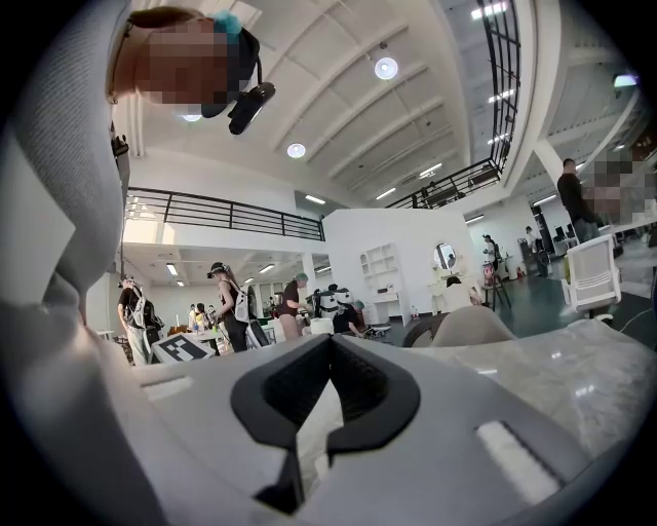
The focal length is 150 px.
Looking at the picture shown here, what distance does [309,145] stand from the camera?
4969 millimetres

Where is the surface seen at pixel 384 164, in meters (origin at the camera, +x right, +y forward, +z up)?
(2.306, 6.103, 4.152)

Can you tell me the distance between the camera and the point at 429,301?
9.727 ft

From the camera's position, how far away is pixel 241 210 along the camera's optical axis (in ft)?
11.886

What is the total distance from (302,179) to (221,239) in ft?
12.838

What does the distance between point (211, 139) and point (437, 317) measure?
628.5 cm

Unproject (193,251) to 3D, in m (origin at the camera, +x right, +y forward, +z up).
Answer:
(-3.245, 2.877, 0.154)

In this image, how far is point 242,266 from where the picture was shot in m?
4.802

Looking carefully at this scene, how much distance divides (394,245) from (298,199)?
452.2 centimetres

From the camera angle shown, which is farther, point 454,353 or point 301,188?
point 301,188

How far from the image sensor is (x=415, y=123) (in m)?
4.185

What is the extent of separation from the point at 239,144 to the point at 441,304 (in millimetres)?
7055

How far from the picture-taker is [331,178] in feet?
22.031

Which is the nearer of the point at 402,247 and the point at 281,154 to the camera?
the point at 402,247

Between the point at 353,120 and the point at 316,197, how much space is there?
128.39 inches

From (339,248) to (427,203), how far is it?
3437 mm

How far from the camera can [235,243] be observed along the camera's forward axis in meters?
3.233

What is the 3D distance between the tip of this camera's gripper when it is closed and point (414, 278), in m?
3.634

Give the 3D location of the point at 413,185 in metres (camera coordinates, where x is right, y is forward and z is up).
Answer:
(4.205, 7.118, 3.788)

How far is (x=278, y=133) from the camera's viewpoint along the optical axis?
4.133 meters

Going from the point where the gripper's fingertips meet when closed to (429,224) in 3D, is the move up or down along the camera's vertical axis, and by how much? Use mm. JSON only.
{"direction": "up", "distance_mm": 791}

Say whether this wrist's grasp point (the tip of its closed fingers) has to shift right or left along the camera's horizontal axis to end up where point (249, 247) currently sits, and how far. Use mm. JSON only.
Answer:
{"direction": "left", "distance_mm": 2001}

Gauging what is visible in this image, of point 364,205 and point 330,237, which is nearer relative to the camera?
point 330,237

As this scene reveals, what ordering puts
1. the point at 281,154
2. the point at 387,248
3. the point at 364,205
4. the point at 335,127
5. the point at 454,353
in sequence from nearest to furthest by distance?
the point at 454,353
the point at 387,248
the point at 335,127
the point at 281,154
the point at 364,205

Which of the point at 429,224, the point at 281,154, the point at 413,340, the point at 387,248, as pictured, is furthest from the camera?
the point at 281,154

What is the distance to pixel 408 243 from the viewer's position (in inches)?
131.65

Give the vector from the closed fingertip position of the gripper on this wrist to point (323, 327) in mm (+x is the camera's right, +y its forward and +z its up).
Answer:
(-26, 446, -209)
